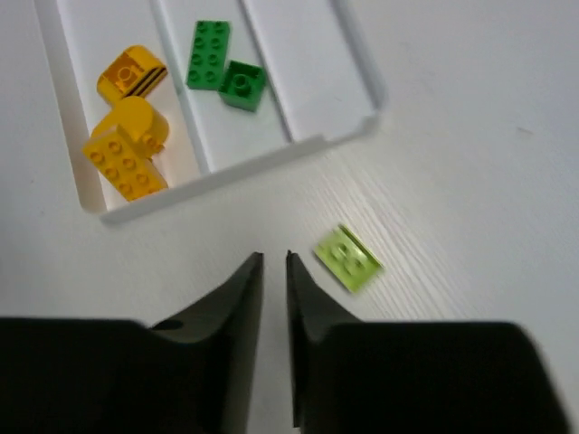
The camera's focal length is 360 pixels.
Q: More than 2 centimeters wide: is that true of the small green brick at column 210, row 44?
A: yes
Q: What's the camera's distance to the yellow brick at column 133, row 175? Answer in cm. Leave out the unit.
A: 28.8
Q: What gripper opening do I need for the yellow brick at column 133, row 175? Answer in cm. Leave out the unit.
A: 3.2
